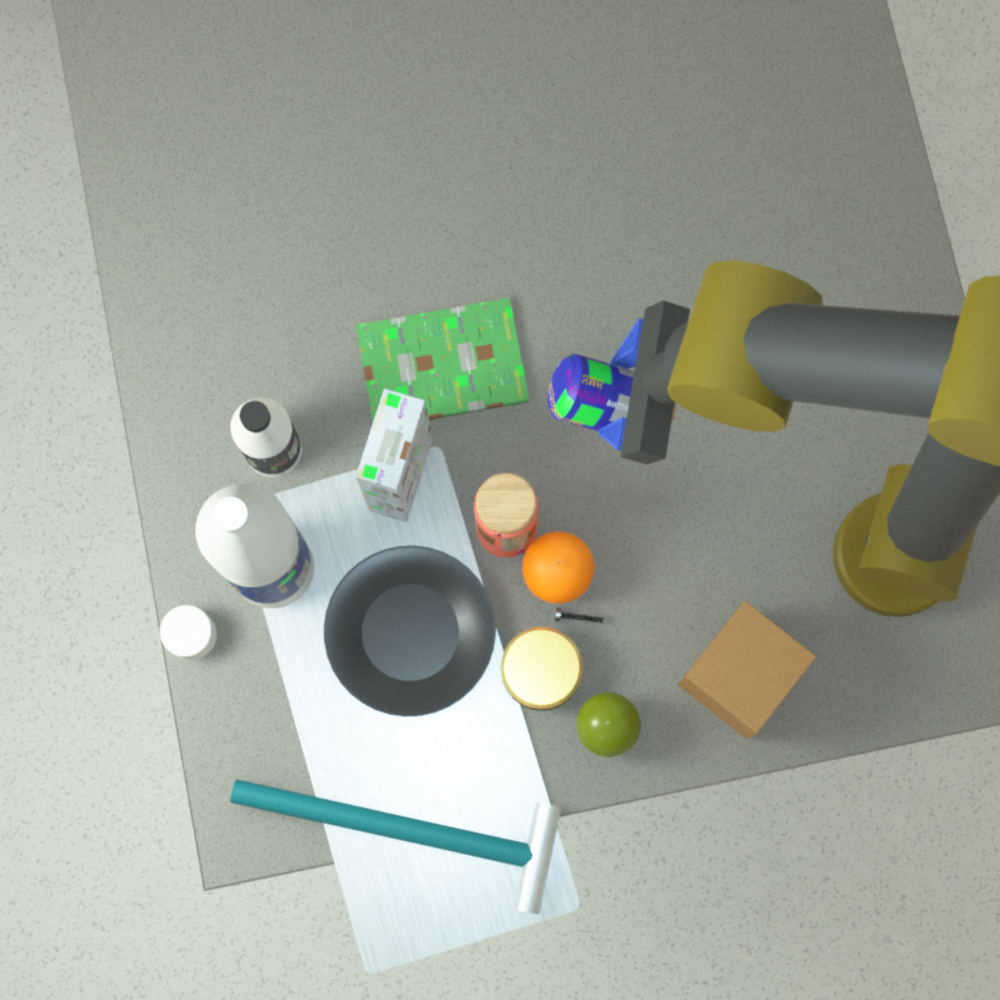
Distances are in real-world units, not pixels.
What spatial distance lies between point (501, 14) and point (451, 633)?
2.315ft

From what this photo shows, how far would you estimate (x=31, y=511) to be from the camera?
2.96m

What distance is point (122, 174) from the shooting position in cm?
207.9

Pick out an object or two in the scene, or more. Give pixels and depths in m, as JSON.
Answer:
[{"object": "bottle", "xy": [266, 437], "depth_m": 1.886}, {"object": "box", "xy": [395, 455], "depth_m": 1.830}]

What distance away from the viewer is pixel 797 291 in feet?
4.87

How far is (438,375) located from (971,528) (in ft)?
2.03

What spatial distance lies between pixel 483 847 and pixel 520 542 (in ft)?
1.03

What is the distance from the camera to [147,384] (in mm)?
2033

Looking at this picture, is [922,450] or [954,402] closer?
[954,402]

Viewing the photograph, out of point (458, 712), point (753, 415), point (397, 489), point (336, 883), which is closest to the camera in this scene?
point (753, 415)

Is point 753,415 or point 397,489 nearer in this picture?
point 753,415

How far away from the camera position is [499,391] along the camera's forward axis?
2020 mm

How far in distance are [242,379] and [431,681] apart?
39.0 cm

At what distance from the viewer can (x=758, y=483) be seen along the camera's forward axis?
2008mm

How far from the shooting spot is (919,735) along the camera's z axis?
1.96 metres

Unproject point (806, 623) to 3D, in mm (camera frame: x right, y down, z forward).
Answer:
(324, 131, 1979)

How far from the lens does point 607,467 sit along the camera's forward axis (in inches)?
79.24

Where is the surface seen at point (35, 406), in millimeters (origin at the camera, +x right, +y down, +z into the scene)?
(-743, -149, 2991)
